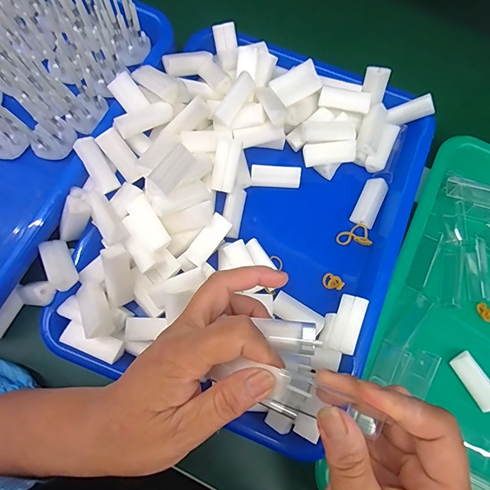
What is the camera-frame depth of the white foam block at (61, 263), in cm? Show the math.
Opposite edges: (50, 240), (67, 290)
Actual size across the line of sight ≈ 4.2 cm
Apparent size = √((67 − 50)² + (290 − 240)²) = 53 px
Focal length ≈ 370 px
Depth = focal length × actual size / apparent size = 370 × 4.2 / 53 = 29.3 cm
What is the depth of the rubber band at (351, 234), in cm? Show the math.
Opposite edges: (335, 241), (372, 241)
Actual size across the line of sight ≈ 3.3 cm
Apparent size = 372 − 335 = 37 px
Depth = focal length × actual size / apparent size = 370 × 3.3 / 37 = 33.0 cm
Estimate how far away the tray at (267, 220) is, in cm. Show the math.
Opposite edges: (429, 118), (283, 454)
Actual size across the line of sight ≈ 31.5 cm
Apparent size = √((429 − 283)² + (454 − 118)²) = 366 px
Depth = focal length × actual size / apparent size = 370 × 31.5 / 366 = 31.8 cm
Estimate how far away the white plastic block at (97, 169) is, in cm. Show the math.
Opposite edges: (82, 137), (113, 191)
Actual size across the line of sight ≈ 5.1 cm
Apparent size = √((113 − 82)² + (191 − 137)²) = 62 px
Depth = focal length × actual size / apparent size = 370 × 5.1 / 62 = 30.4 cm
